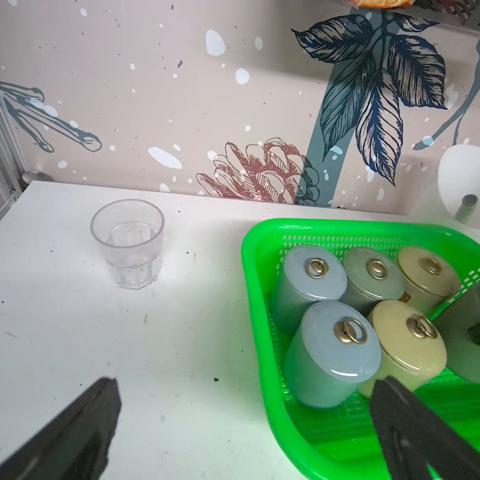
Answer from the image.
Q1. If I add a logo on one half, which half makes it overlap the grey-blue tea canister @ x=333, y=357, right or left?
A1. Right.

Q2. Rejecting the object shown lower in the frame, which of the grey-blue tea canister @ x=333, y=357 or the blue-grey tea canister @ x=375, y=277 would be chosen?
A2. The blue-grey tea canister.

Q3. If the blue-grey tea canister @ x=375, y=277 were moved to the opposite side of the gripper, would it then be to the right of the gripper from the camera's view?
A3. No.

